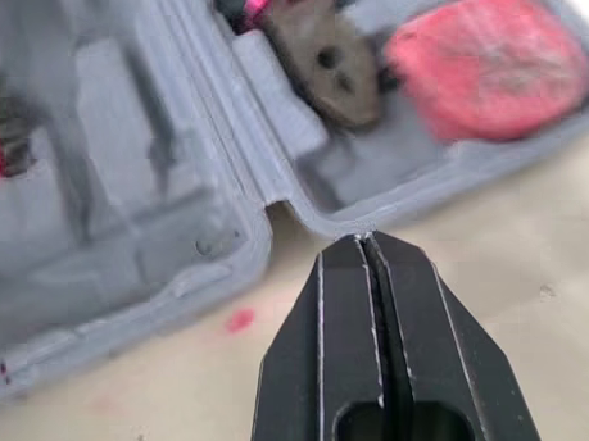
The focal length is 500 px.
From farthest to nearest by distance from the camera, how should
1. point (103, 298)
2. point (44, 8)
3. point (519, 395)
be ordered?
point (44, 8), point (103, 298), point (519, 395)

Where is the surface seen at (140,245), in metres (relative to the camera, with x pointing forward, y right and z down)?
(0.148, -0.045, 0.007)

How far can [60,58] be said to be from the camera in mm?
180

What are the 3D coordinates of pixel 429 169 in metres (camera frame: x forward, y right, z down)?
(0.148, 0.040, -0.015)

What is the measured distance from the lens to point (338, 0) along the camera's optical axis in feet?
0.586

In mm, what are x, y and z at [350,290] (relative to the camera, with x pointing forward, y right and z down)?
(73, 8, 10)

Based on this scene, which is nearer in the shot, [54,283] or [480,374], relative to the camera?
[480,374]

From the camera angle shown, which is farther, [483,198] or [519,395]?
[483,198]

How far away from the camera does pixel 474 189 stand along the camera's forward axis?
14.5 centimetres

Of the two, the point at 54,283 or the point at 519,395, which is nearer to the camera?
the point at 519,395

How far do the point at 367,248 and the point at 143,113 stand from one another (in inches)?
4.10

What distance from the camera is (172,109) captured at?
163 mm

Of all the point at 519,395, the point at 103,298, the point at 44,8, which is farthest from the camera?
the point at 44,8

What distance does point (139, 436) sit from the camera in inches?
5.41

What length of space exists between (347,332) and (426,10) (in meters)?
0.147

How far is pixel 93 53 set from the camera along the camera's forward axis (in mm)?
173

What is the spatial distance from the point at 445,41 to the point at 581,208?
6.9cm

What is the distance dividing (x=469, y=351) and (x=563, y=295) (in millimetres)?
100

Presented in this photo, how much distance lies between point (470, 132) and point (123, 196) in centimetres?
10.5

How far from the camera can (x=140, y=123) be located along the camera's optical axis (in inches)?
6.34

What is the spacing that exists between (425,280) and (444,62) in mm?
106

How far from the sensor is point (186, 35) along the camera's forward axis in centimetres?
17.0

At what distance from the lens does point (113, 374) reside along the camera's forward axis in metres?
0.144
